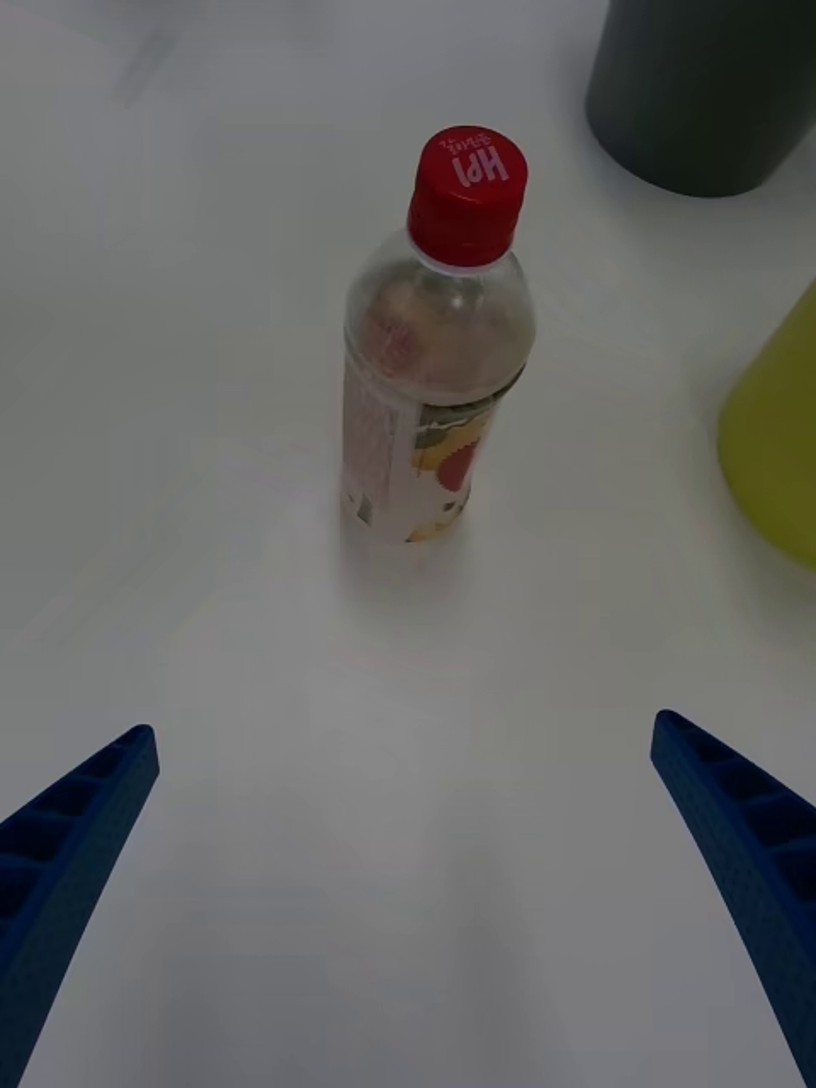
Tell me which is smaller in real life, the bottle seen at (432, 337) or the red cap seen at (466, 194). red cap
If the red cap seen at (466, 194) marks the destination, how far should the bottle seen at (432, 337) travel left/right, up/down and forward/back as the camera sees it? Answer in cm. right: 0.7 / up: 2.4 / back: 3.9
